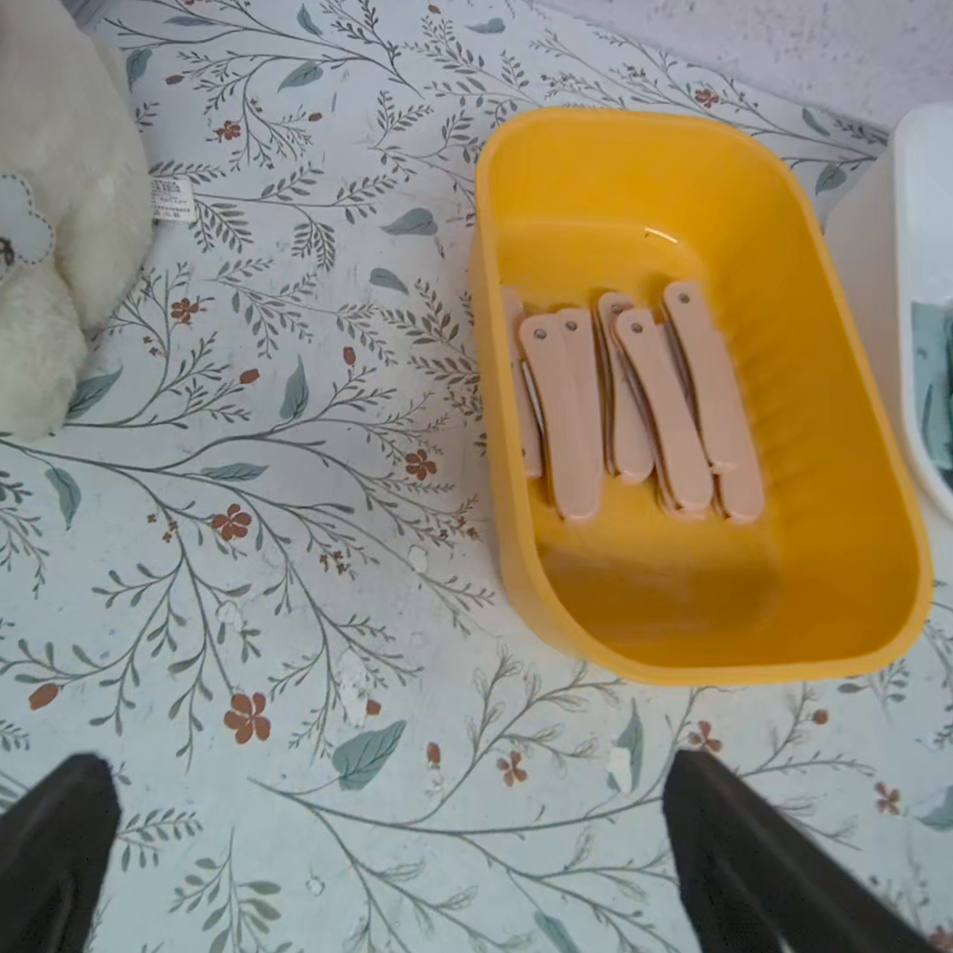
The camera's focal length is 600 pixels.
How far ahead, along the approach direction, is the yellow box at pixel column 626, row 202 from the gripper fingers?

0.283 m

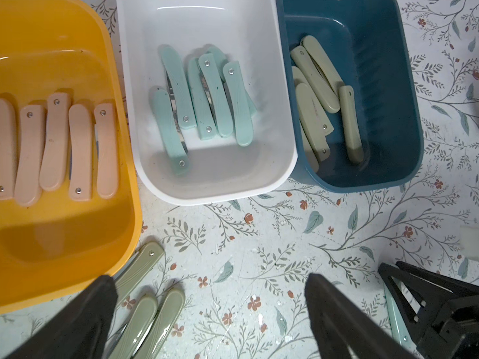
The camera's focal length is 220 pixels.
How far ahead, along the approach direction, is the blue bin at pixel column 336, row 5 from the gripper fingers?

0.293 m

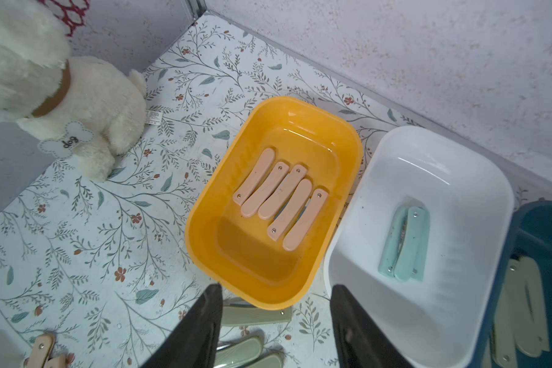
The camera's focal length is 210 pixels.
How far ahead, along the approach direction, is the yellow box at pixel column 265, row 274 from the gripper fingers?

0.143 m

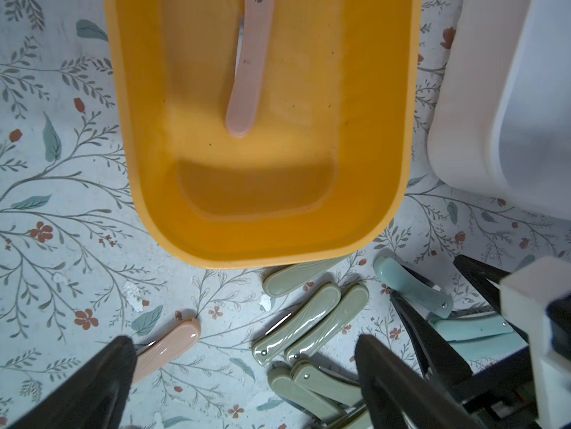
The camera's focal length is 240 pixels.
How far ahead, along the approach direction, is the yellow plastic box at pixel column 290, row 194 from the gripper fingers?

0.124 m

